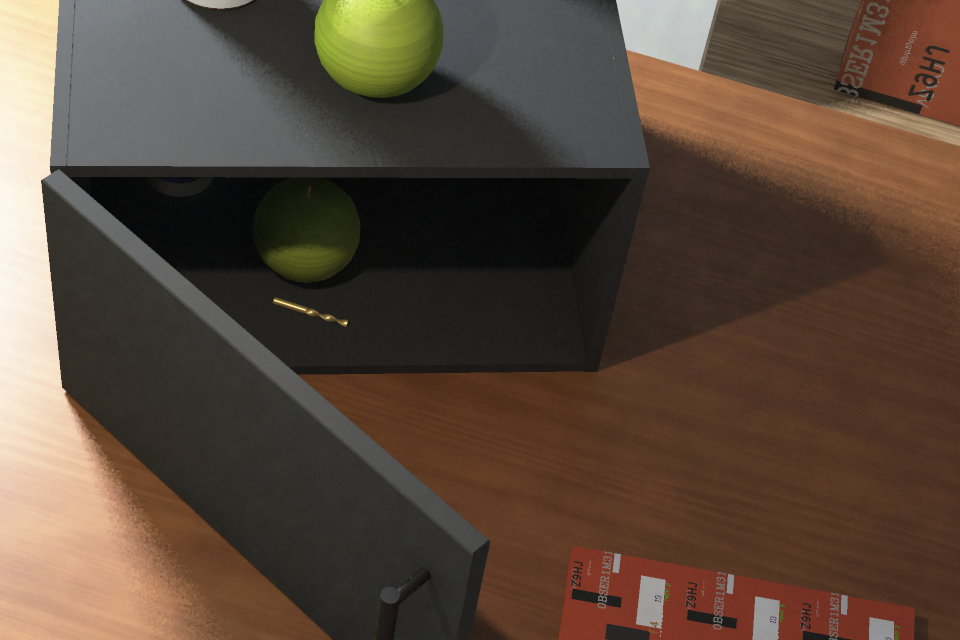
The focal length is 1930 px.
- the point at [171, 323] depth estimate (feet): 4
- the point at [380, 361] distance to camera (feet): 5
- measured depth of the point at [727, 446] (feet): 5
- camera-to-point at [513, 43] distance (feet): 4
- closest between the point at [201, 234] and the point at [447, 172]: point at [447, 172]
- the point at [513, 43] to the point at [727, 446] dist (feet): 1
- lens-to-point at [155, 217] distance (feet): 5
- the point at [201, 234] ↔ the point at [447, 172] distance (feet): 1
